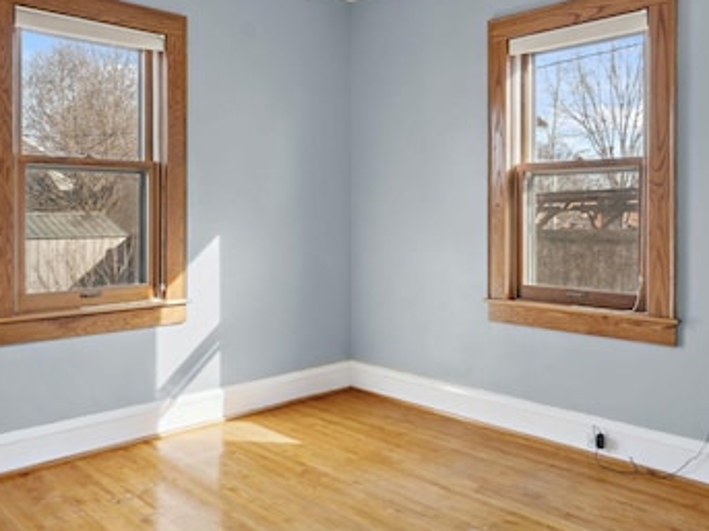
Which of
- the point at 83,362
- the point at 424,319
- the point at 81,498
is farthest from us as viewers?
the point at 424,319

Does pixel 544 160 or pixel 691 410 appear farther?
pixel 544 160

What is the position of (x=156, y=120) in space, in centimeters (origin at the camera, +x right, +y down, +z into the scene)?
(-117, -86, 391)

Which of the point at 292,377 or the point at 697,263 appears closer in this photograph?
the point at 697,263

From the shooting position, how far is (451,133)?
13.9 feet

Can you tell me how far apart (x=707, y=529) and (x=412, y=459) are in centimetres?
140

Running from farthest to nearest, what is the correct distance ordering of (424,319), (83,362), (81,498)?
(424,319) > (83,362) > (81,498)

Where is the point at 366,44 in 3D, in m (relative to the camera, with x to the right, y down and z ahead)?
(0.09, -1.61, 4.76)

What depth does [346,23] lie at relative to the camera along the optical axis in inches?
192

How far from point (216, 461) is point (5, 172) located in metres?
1.80

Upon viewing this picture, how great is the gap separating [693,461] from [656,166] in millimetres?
1444

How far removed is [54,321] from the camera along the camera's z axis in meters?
3.50

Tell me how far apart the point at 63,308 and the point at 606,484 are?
2904 millimetres

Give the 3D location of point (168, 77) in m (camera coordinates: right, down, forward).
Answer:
(-1.08, -1.10, 3.87)

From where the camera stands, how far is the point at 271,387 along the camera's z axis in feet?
14.7

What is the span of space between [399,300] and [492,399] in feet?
3.20

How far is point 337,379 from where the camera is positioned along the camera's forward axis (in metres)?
4.89

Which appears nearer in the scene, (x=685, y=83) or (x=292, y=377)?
(x=685, y=83)

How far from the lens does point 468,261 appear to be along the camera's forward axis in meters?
4.19

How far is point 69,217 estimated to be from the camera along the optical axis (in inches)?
142

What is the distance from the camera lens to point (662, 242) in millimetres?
3250

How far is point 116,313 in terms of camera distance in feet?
12.2

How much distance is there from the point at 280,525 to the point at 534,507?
1.11 m
